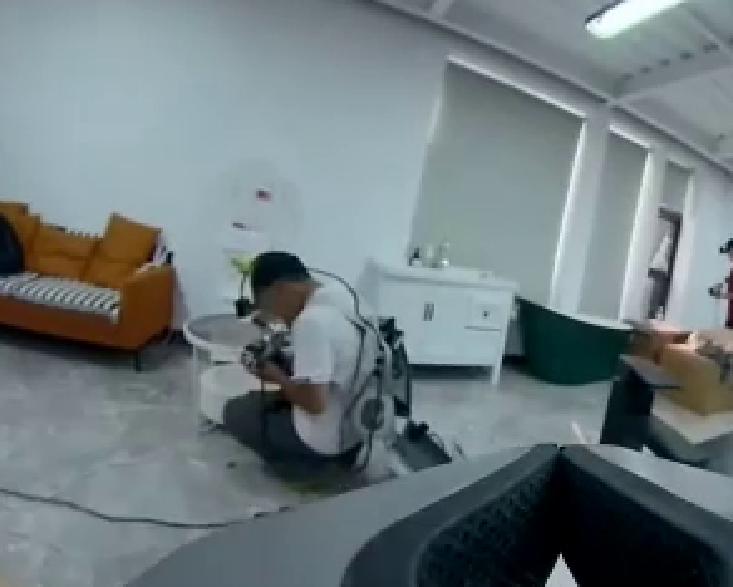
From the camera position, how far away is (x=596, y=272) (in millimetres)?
3370

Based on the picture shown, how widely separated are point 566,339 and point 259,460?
2212 mm

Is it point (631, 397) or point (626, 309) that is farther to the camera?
point (626, 309)

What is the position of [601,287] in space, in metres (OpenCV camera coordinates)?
(2.364, -0.035, 3.408)

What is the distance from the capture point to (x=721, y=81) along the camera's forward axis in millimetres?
1949

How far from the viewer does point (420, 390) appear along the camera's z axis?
2.628 meters

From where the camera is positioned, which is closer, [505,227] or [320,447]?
[320,447]

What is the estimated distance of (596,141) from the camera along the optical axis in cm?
307.8

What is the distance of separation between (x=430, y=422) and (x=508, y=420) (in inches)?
19.57

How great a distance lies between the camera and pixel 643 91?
7.995 ft

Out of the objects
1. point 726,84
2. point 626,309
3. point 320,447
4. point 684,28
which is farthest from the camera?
point 626,309

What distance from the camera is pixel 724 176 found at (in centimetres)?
327.1

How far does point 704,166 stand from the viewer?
3.222 meters

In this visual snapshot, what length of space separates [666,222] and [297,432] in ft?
14.260

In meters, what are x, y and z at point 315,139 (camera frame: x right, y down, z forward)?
(-0.421, -1.089, 2.801)

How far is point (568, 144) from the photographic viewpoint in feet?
10.315

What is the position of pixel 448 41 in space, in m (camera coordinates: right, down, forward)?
(0.505, -2.085, 2.782)

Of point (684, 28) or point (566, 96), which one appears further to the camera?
point (566, 96)

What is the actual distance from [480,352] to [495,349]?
0.128 meters

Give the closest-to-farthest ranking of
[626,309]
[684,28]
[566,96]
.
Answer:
[684,28] → [566,96] → [626,309]

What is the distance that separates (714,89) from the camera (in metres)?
2.100

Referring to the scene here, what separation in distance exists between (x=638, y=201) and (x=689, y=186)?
39.01 inches

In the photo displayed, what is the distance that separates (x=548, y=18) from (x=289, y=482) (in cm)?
339.8
